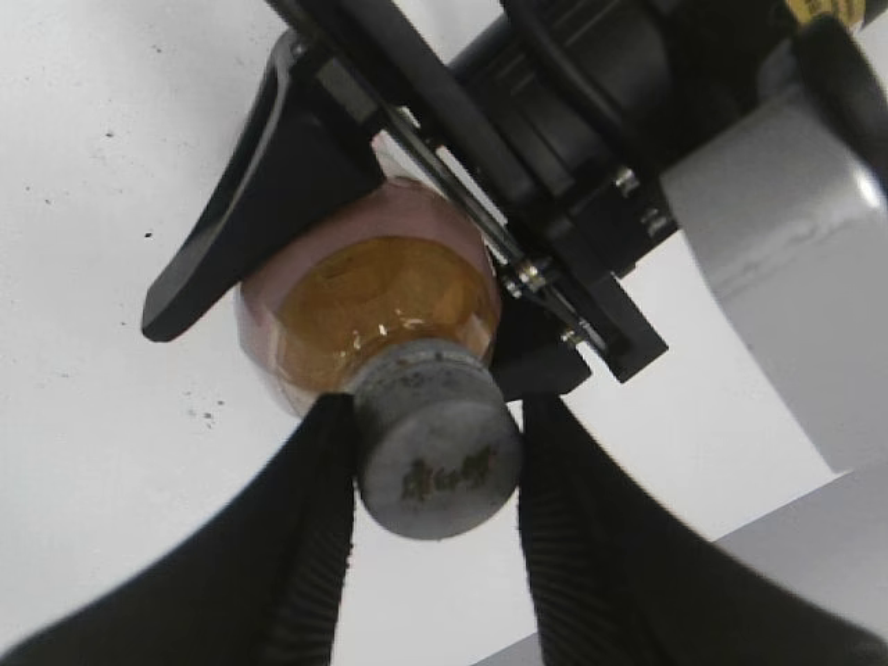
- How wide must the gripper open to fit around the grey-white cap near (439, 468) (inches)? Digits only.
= 1
